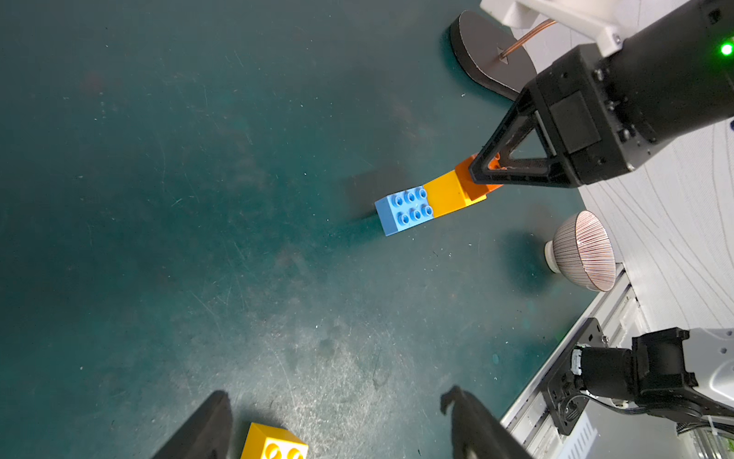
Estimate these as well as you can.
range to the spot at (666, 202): 57.0 cm
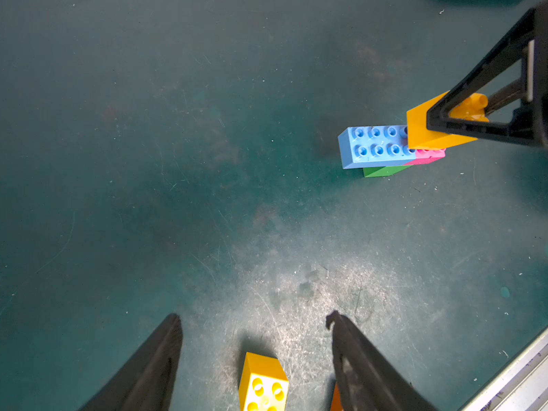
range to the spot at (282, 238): 23.9 cm
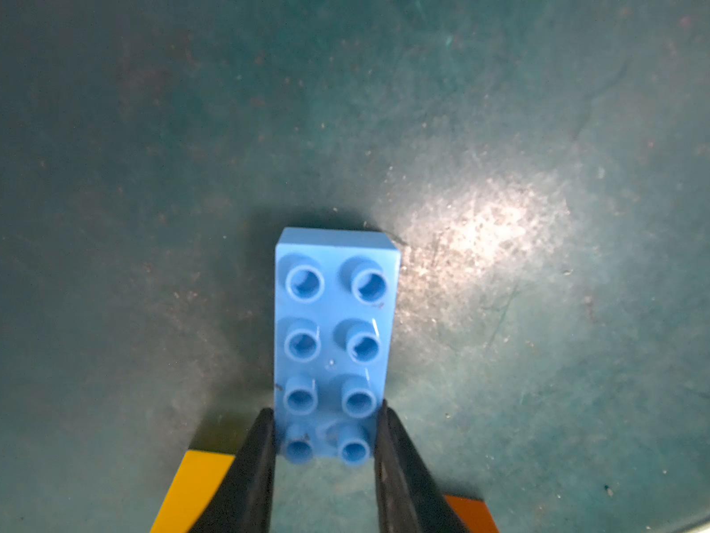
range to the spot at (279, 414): 8.7 cm
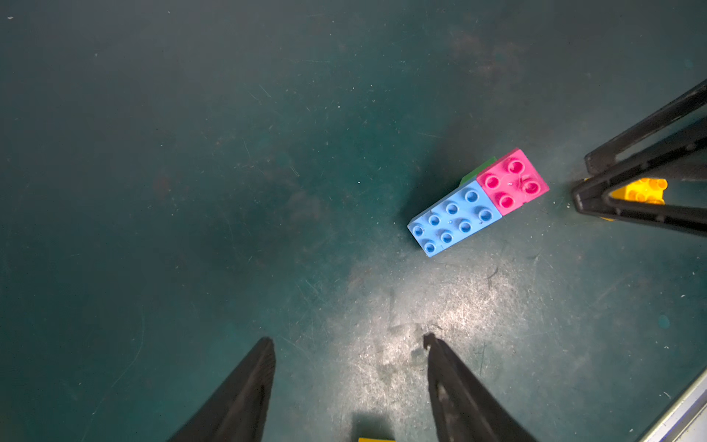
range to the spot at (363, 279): 21.6 cm
